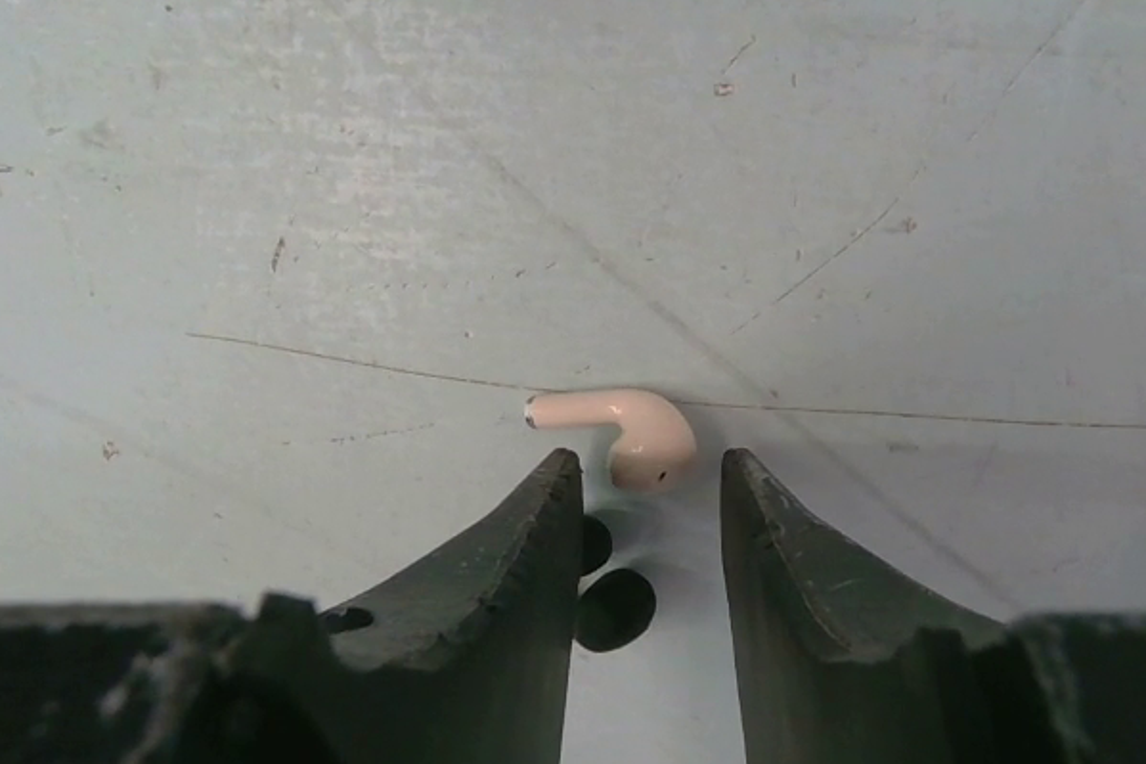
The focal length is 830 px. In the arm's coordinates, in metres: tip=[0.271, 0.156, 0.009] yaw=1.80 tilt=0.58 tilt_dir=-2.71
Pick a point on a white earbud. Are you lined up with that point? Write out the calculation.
White earbud: at (651, 452)
Going straight down, the gripper lands at: (645, 465)
Offset right in the picture ≈ 0.002 m
Offset up in the picture ≈ 0.004 m
Picture right, in the arm's axes = (cos(yaw), sin(yaw)) = (cos(1.80), sin(1.80)) = (-0.227, 0.974)
Picture up, in the arm's axes = (-sin(yaw), cos(yaw)) = (-0.974, -0.227)
Move = offset right · picture right + offset up · picture up = 0.002 · (-0.227, 0.974) + 0.004 · (-0.974, -0.227) = (-0.004, 0.001) m
Goal = tip + move = (0.271, 0.156) + (-0.004, 0.001) = (0.267, 0.157) m
Distance to move = √((-0.004)² + 0.001²) = 0.004 m
Lined up (within 0.02 m)? 0.004 < 0.02, so yes
